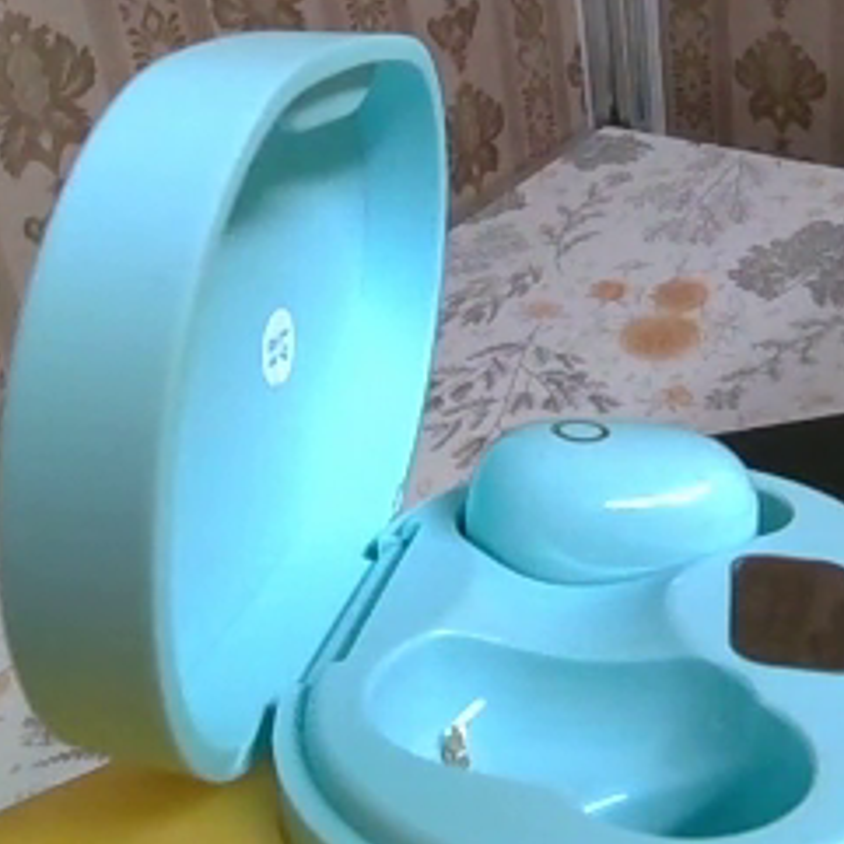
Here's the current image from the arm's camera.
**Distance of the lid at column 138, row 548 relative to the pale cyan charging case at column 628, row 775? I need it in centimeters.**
3.3 centimeters.

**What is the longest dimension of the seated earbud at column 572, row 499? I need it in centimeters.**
2.1 centimeters.

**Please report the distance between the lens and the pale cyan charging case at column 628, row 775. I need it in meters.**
0.077 meters.

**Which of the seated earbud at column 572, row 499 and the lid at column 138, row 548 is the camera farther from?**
The seated earbud.

